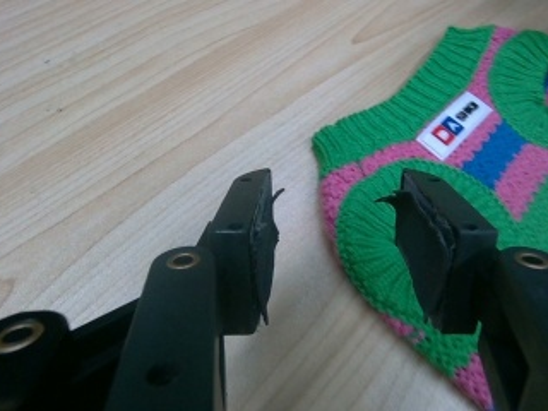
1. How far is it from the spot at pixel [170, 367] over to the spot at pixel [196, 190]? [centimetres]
It's about 9.9 cm.
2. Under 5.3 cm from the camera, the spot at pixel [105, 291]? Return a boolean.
false
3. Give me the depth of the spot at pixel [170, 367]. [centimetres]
I'd say 5.2 cm.
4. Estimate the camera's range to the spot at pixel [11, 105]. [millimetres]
Roughly 164 mm from the viewpoint.
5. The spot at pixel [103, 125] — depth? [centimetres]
The spot at pixel [103, 125] sits about 16.0 cm away.
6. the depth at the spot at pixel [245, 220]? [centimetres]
It's 8.0 cm away.
